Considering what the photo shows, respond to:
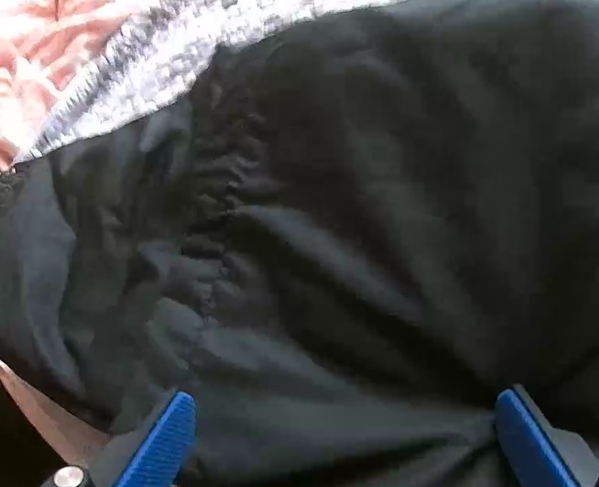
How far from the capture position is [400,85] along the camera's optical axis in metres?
0.118

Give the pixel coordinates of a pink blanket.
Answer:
[25,33]

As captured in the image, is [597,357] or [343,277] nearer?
[597,357]

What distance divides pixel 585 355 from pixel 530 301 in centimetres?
2.1

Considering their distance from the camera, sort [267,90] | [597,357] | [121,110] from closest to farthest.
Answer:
[597,357] → [267,90] → [121,110]

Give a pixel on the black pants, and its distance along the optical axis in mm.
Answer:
(482, 217), 103 mm

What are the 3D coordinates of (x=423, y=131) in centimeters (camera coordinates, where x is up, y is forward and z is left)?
(3.3, 11.4, -3.5)

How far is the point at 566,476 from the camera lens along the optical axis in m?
0.062

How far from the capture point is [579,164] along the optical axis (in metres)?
0.088

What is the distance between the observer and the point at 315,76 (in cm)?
13.5

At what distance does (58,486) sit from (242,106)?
0.140 metres

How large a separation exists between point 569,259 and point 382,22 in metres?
0.094

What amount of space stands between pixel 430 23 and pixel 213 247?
0.105 meters

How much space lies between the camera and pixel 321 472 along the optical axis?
0.339 ft

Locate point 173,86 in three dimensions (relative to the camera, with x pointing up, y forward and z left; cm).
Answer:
(16.0, 39.5, 13.1)

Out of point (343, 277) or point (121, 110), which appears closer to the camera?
point (343, 277)

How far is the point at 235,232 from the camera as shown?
144 mm

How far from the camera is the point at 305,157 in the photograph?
134mm

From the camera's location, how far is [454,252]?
10.6cm
